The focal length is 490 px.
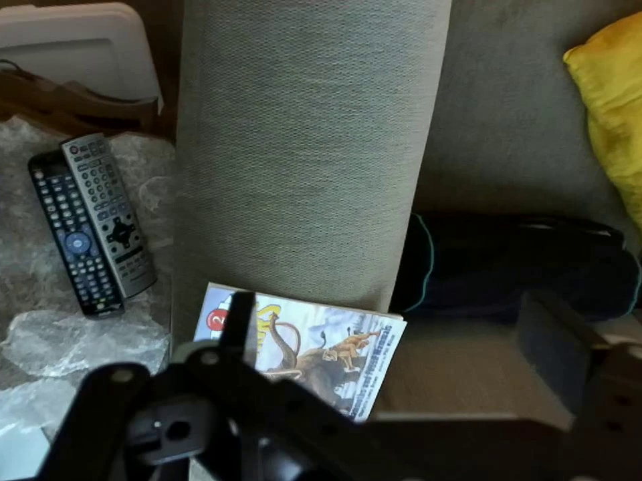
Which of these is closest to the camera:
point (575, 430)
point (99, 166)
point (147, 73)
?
point (575, 430)

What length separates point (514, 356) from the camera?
0.75 metres

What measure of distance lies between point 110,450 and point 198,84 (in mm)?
418

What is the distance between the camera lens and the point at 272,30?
0.41m

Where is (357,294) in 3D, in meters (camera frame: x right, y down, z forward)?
(0.040, 0.061, 0.552)

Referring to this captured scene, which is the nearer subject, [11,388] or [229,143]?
[229,143]

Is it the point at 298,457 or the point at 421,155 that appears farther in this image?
the point at 421,155

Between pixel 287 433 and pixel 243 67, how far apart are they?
1.295 feet

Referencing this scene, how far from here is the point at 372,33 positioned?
0.43 m

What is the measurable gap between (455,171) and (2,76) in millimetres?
657

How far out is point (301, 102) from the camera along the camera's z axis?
17.26 inches

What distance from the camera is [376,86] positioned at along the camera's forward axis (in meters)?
0.45

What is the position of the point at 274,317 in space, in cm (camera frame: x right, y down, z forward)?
(-4.9, 8.1, 51.4)

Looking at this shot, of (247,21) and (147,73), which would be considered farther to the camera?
(147,73)

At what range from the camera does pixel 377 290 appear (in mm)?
577

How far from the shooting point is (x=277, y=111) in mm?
439

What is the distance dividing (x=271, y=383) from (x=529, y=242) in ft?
2.40

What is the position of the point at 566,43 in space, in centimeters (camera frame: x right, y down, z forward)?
(36.4, -29.4, 75.0)

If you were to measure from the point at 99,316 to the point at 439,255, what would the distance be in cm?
45.8

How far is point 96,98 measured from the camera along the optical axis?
0.67 metres

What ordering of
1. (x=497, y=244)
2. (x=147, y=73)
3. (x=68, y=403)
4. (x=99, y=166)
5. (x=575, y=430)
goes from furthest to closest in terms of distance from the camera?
(x=147, y=73), (x=497, y=244), (x=68, y=403), (x=99, y=166), (x=575, y=430)

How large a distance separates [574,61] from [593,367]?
2.472ft

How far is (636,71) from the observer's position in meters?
0.73
